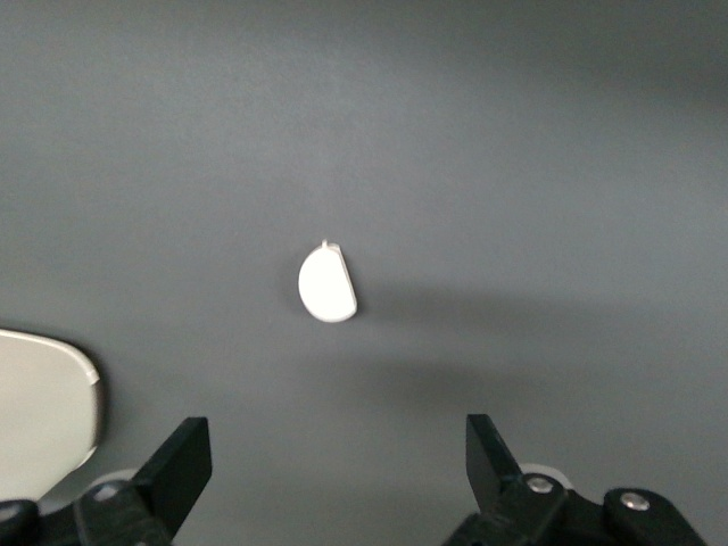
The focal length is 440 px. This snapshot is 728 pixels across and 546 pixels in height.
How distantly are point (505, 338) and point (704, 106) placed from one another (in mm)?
257

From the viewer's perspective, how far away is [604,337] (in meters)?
0.405

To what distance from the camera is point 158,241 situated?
40.3cm

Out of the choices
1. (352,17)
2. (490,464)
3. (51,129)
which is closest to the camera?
(490,464)

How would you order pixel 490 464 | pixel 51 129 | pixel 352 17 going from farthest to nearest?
1. pixel 51 129
2. pixel 352 17
3. pixel 490 464

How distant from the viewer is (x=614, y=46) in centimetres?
36.3

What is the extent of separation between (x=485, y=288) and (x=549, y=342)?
0.265 ft

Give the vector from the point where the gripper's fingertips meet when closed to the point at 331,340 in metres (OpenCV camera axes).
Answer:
(-0.023, -0.003, 0.250)

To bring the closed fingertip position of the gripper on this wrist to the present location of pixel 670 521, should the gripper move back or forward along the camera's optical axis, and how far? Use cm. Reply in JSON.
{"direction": "back", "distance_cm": 7.3}

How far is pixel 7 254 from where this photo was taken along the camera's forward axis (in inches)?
16.13

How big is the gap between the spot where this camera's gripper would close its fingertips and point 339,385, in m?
0.261

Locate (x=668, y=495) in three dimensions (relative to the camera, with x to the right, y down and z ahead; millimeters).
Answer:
(295, 214, 429)

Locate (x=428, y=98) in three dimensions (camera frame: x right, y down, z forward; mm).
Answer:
(52, -153, 375)

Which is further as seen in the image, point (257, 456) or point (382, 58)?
point (257, 456)

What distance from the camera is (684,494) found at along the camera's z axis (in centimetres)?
42.8

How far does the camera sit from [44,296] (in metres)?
0.415

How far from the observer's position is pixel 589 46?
0.363 meters

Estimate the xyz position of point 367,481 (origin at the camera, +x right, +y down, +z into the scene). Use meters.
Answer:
(0.000, 0.203, 0.437)

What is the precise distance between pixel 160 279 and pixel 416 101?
11.08 inches

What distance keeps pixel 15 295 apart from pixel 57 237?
7.3 centimetres

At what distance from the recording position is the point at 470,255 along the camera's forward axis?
1.300 feet

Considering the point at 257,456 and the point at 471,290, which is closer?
the point at 471,290

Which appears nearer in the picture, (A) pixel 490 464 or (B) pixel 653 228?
(A) pixel 490 464

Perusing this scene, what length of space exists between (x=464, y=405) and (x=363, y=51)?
33.1 centimetres

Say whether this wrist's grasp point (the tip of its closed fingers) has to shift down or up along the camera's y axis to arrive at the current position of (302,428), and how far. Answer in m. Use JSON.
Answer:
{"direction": "down", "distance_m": 0.085}

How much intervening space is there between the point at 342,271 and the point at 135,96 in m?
0.237

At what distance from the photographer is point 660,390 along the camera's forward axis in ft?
1.350
